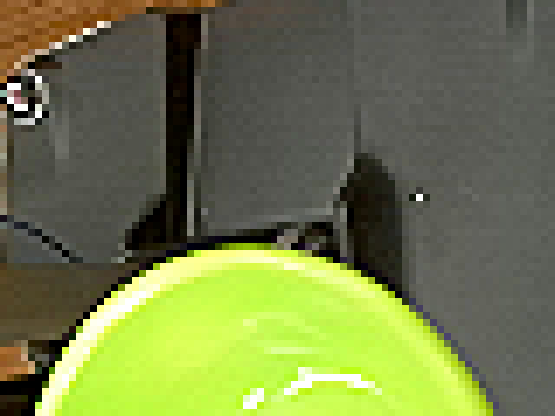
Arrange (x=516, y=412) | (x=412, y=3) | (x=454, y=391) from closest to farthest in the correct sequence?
1. (x=454, y=391)
2. (x=516, y=412)
3. (x=412, y=3)

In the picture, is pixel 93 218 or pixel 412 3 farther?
pixel 93 218

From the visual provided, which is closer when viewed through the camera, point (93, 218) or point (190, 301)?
point (190, 301)

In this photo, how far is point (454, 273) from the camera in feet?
1.367

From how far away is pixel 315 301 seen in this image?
0.463 ft

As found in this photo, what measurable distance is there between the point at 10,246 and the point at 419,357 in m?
0.648

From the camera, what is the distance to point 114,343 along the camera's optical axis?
0.483ft

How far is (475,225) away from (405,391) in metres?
0.297

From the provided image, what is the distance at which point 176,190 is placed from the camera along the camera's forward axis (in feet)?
1.965

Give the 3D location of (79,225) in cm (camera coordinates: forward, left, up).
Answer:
(64.5, 18.4, -1.8)

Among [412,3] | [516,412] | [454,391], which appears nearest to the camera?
[454,391]

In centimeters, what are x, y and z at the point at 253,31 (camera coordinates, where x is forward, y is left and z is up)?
(61.9, 2.0, 16.7)

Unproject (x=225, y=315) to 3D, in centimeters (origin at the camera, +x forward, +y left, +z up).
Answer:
(14.9, 1.2, -2.5)

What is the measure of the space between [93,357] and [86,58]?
0.579 metres

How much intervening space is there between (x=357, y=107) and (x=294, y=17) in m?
0.149

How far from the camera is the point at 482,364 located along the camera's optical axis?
1.290 feet

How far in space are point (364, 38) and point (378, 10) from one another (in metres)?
0.024

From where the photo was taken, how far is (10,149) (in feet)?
2.379

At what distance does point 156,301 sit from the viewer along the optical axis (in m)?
0.145

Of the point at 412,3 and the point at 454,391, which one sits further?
the point at 412,3

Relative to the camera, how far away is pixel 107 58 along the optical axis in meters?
0.661

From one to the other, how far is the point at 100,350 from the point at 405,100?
14.24 inches

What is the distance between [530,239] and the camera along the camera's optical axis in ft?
1.290
